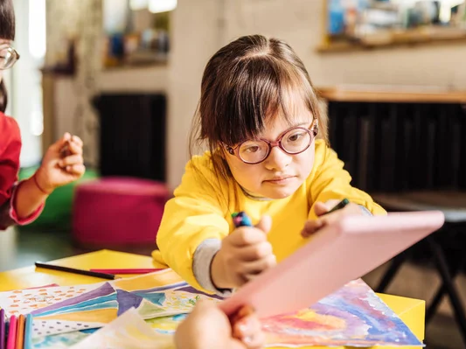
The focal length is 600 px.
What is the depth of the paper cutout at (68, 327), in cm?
64.4
